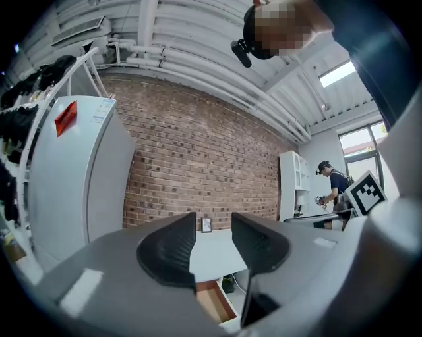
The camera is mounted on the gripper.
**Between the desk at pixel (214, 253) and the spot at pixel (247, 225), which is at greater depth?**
Comparing how far the desk at pixel (214, 253) and the spot at pixel (247, 225) are from the camera, the farther is the desk at pixel (214, 253).

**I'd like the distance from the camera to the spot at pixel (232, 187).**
The distance from the camera to the spot at pixel (232, 187) comes out to 114.5 cm.

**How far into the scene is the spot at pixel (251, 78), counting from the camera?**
From the lens, the spot at pixel (251, 78) is about 121.9 cm away.

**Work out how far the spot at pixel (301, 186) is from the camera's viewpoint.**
In this image, the depth of the spot at pixel (301, 186) is roughly 135.1 cm.

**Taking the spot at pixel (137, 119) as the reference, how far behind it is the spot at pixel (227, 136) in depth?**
Depth-wise, the spot at pixel (227, 136) exceeds the spot at pixel (137, 119) by 41.8 cm.

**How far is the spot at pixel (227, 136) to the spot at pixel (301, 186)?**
The Euclidean distance from the spot at pixel (227, 136) to the spot at pixel (301, 186) measures 154.0 cm.

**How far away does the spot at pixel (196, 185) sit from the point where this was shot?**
In this image, the depth of the spot at pixel (196, 185) is roughly 97.6 cm.

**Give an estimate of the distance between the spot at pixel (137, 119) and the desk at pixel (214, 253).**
The straight-line distance between the spot at pixel (137, 119) and the desk at pixel (214, 253) is 136.2 cm.

